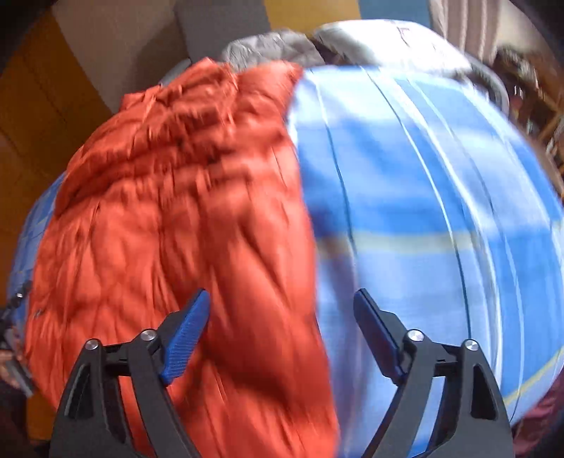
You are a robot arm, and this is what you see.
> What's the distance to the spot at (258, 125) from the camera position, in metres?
0.184 metres
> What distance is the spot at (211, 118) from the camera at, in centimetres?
20.0 centimetres
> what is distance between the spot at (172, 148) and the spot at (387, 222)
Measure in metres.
0.222 metres
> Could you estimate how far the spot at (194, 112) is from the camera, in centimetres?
20.4 centimetres
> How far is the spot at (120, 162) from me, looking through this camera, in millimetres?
206 millimetres
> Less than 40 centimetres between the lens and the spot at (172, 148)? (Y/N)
Y
